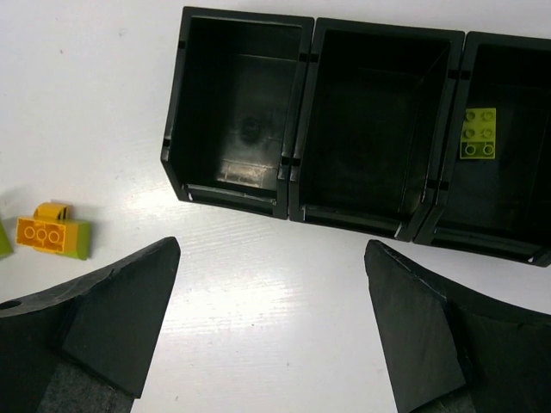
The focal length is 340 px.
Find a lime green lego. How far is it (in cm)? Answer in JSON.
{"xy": [479, 124], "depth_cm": 31.6}
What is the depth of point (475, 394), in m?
0.07
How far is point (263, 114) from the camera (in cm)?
37.0
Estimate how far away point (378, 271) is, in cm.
12.7
